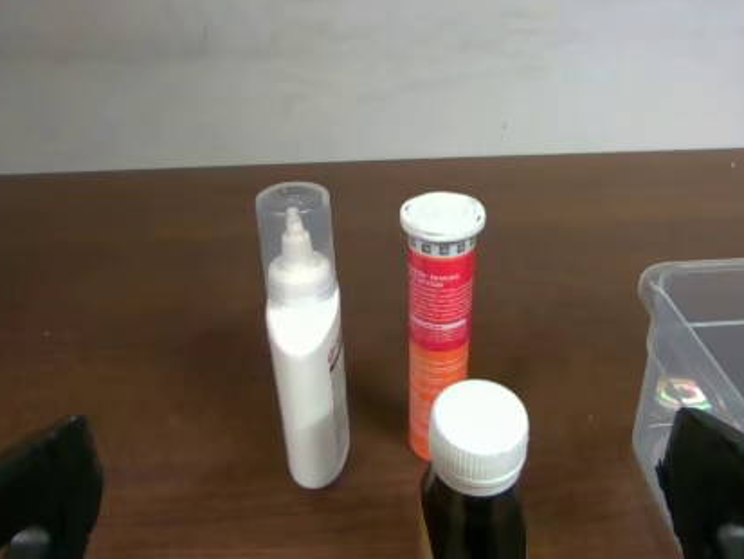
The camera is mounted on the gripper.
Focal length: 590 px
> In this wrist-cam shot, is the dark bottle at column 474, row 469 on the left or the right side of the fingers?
right
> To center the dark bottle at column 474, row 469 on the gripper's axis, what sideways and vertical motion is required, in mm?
26 right; 63 down
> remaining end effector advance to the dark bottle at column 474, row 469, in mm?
51
